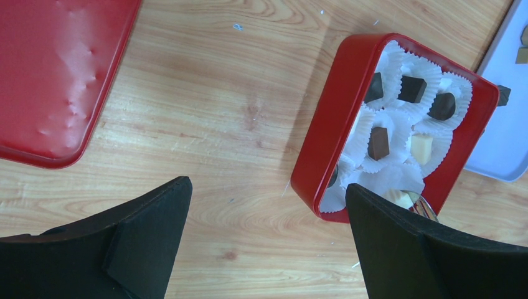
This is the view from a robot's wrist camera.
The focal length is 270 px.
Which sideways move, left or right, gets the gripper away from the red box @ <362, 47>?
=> Left.
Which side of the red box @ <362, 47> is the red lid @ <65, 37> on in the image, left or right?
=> Left.
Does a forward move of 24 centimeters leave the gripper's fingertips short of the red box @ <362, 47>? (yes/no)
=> No.
